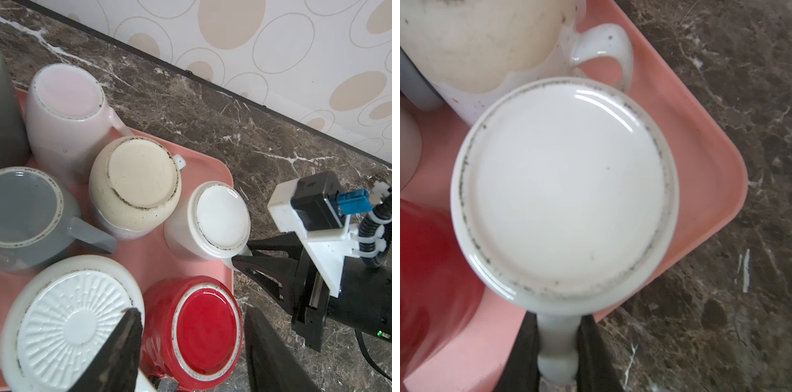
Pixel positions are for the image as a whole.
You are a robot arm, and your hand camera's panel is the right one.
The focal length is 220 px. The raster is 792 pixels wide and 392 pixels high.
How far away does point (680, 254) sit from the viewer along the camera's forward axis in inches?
5.69

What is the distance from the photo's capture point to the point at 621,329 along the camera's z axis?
0.15m

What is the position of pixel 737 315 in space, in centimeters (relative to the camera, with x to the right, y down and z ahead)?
(8.7, 7.1, 15.7)

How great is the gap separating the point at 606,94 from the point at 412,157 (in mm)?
148

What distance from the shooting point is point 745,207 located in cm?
17.1

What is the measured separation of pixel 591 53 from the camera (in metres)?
0.11

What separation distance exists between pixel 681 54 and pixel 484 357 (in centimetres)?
25.0

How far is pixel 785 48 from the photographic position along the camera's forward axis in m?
0.20

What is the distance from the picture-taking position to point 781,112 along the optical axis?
0.612 ft

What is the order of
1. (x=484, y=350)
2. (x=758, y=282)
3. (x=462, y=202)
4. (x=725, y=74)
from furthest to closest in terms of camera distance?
(x=725, y=74)
(x=758, y=282)
(x=484, y=350)
(x=462, y=202)

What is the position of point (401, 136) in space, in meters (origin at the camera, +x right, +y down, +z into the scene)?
(-0.129, -0.037, 0.125)

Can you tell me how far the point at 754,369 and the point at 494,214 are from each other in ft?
0.59

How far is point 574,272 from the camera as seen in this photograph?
0.07 m

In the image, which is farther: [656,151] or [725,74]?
[725,74]

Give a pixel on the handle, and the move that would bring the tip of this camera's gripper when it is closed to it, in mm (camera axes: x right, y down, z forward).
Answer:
[557,353], offset (5, -3, -25)

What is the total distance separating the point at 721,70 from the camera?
188mm

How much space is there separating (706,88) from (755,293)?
0.455ft

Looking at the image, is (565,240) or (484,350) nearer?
(565,240)
